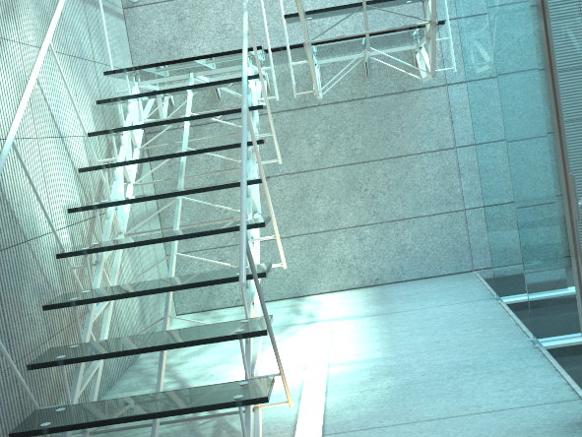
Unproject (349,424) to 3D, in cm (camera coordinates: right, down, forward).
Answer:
(21, 74, 314)

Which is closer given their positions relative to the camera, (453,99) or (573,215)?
(573,215)

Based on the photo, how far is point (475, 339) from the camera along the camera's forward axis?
4.00m

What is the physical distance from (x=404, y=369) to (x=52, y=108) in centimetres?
195

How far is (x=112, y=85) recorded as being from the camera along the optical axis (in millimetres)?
5081

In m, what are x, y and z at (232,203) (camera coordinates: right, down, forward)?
(-0.38, -0.10, 5.68)

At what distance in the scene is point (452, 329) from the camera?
167 inches

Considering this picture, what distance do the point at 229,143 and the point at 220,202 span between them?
0.39 meters

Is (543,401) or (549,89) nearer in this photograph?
(549,89)

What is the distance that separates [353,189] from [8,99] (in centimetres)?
264

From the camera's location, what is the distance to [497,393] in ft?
10.5

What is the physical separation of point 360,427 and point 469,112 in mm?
2151

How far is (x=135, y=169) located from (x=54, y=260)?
83 cm

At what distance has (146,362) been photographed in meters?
4.60

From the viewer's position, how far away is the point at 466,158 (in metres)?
5.06

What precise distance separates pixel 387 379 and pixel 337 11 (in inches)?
76.2

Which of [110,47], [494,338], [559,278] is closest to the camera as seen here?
[559,278]

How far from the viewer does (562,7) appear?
243cm

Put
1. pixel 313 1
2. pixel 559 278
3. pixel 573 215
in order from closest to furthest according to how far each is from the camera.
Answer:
1. pixel 573 215
2. pixel 559 278
3. pixel 313 1

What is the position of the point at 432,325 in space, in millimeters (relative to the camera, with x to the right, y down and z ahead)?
(715, 538, 4387)

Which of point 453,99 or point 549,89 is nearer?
point 549,89

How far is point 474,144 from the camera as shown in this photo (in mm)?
4643

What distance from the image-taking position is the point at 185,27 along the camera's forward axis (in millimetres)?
5578
